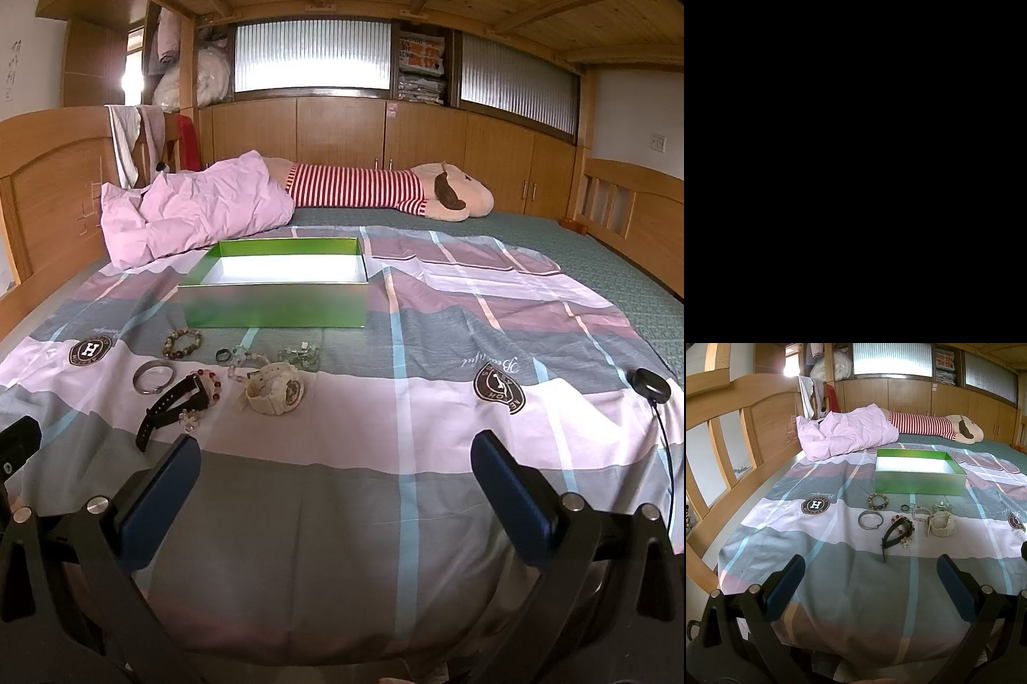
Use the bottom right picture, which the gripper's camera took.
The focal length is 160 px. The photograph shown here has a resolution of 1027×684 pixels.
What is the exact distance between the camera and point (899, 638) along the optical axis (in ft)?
0.572

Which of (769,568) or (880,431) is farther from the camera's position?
(880,431)

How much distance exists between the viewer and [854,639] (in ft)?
0.590

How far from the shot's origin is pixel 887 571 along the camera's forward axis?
269mm

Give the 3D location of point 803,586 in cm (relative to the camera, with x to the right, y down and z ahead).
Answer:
(-9.5, 12.8, 25.4)

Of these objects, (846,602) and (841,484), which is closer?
(846,602)

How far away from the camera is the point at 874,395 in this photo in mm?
1107

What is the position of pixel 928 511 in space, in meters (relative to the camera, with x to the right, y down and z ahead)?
(0.182, -0.006, 0.385)

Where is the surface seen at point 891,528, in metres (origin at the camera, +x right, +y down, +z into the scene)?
(0.075, 0.033, 0.342)

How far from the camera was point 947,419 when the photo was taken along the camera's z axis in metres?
0.974

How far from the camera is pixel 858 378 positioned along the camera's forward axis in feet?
3.518

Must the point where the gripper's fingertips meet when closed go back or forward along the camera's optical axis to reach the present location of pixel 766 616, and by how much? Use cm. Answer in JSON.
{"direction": "back", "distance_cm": 7.3}

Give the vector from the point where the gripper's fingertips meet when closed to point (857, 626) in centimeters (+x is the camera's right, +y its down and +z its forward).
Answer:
(-1.3, 13.6, 6.6)

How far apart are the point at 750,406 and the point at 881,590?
2.171ft

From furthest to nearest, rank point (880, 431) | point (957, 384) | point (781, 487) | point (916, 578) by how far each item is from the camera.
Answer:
point (957, 384) → point (880, 431) → point (781, 487) → point (916, 578)

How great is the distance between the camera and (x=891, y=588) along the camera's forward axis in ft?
0.796

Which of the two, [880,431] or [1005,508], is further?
[880,431]

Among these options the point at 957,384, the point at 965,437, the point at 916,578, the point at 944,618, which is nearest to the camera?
the point at 944,618

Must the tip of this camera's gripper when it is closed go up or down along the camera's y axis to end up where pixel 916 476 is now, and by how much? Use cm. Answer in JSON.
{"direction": "up", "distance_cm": 13.1}

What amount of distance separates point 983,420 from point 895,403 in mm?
904

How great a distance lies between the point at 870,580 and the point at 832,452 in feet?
2.001

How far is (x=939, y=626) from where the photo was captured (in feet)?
0.575

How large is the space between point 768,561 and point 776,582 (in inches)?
10.89

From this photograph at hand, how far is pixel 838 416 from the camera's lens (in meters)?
0.746

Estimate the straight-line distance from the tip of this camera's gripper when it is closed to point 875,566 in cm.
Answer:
16.5

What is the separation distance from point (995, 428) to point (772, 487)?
1920 millimetres

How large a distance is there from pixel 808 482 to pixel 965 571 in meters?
0.536
